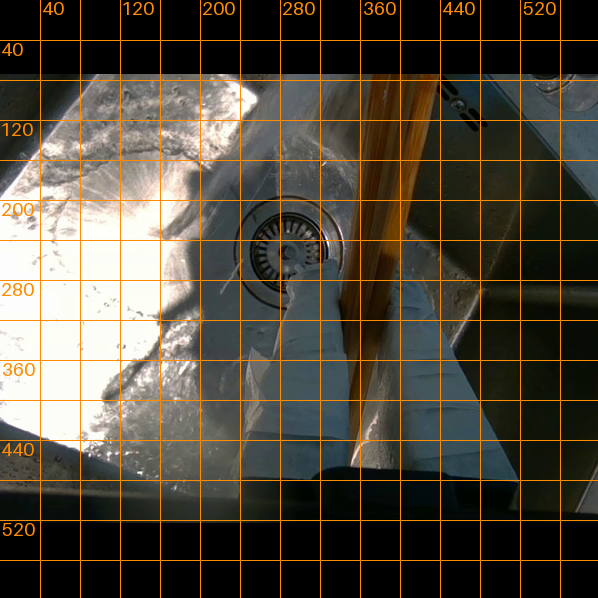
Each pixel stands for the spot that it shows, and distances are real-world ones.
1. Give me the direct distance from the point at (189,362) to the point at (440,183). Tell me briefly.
The distance is about 299 mm.
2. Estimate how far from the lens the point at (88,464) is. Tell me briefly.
383 mm.
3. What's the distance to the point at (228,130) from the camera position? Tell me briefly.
Depth: 398 mm.
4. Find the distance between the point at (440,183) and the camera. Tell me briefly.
Roughly 372 mm from the viewpoint.
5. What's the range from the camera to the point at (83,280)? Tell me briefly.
375 mm.
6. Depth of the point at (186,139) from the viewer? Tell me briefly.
Roughly 387 mm.
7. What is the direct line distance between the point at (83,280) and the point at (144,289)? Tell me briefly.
I'd say 53 mm.
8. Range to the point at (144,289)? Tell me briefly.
Approximately 391 mm.
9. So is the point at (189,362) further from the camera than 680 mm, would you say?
No
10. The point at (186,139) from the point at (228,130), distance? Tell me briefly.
My estimate is 42 mm.
